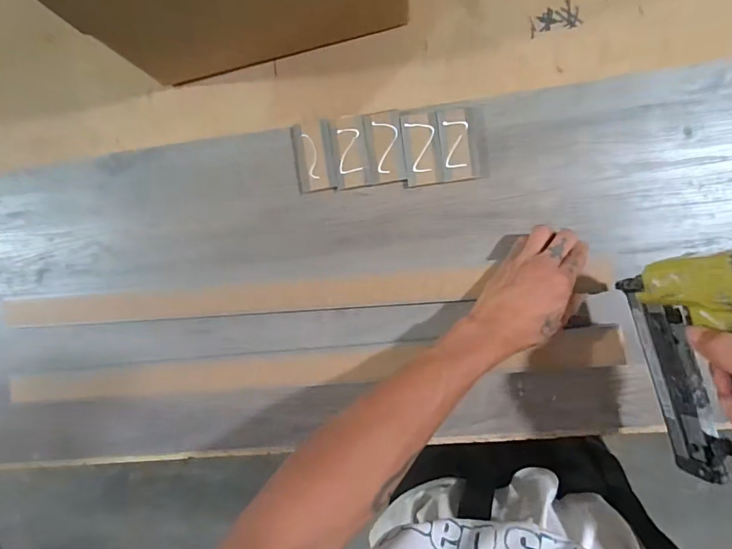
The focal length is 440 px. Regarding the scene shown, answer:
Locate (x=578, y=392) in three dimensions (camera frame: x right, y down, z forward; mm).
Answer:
(226, 124, 459)

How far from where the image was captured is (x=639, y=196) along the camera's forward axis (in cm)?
44.6

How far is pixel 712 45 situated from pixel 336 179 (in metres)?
0.42

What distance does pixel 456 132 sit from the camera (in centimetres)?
46.8

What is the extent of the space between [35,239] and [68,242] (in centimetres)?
4.4

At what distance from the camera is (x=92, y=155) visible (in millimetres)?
539

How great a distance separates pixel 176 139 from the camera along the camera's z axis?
547mm

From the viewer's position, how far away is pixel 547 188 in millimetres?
463

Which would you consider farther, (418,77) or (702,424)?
(418,77)

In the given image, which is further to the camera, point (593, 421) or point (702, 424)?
point (593, 421)

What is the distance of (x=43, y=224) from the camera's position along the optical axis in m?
0.56

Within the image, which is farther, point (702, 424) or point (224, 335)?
point (224, 335)

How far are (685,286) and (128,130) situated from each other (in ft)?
1.99

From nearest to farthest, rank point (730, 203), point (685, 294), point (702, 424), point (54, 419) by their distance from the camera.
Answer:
point (685, 294) < point (702, 424) < point (730, 203) < point (54, 419)

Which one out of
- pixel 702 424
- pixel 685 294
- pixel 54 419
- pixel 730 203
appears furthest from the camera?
pixel 54 419

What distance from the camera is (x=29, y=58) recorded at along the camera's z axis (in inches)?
20.21

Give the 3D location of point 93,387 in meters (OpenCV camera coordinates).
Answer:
(-0.330, 0.136, 0.546)

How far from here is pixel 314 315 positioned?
49.3 cm

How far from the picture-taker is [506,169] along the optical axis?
0.47 m

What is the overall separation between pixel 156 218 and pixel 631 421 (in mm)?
579

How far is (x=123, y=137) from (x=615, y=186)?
0.58 meters

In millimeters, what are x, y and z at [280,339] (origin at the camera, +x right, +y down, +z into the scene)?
(-97, 74, 509)

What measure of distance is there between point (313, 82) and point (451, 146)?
185mm
